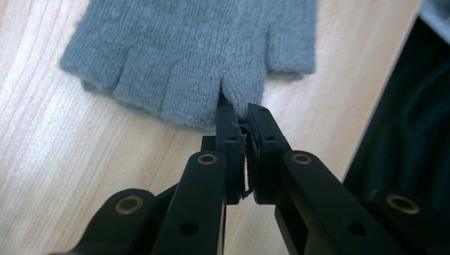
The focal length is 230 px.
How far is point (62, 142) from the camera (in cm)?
12.0
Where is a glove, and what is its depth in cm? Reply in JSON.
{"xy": [196, 48], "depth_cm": 10.8}
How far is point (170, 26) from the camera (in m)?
0.123
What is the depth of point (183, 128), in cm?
13.0
